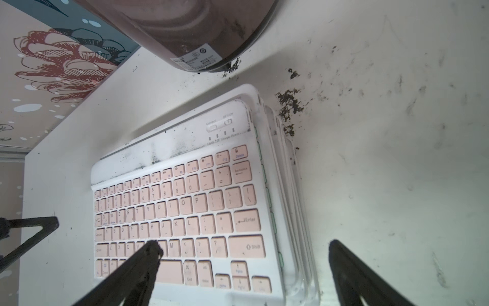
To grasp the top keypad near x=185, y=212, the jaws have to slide left.
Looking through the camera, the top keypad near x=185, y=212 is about 15 centimetres away.
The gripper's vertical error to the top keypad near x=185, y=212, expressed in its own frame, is 3 centimetres down.
